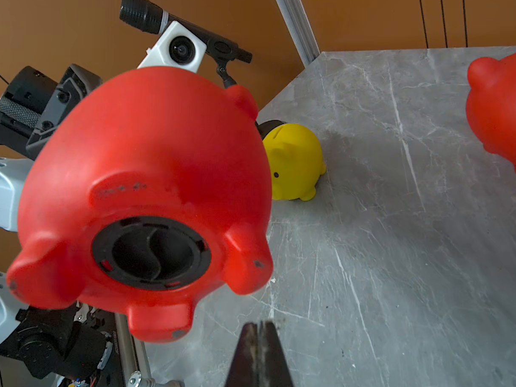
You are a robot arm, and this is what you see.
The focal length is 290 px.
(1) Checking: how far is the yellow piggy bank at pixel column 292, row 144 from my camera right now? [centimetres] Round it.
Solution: 42 cm
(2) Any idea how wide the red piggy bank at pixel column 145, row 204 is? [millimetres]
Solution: 89 mm
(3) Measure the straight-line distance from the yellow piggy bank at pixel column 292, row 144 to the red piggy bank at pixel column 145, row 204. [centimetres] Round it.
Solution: 34 cm
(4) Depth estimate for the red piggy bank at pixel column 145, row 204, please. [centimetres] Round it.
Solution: 9 cm
